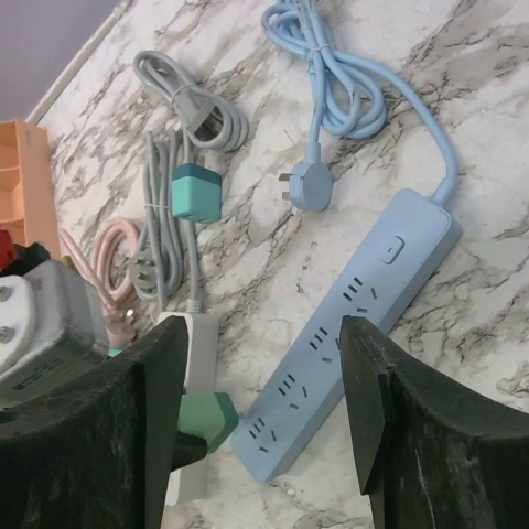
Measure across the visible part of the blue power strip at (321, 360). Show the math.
True size ≈ 22.8 cm
Edge pixels: (244, 466), (435, 204)
Size in the image = √((435 - 244)² + (466 - 204)²) = 324 px
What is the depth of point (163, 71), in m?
0.487
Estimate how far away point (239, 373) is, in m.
0.402
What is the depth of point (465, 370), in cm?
29.3
